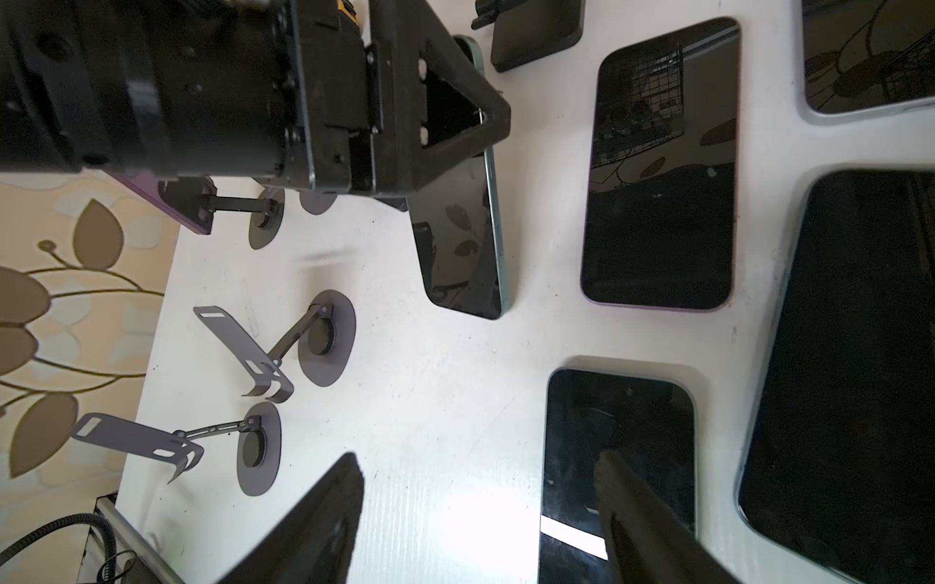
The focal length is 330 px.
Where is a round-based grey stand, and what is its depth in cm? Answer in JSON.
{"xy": [323, 368], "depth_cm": 30.7}
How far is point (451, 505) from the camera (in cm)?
21.3
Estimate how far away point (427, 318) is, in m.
0.25
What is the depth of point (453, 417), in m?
0.22
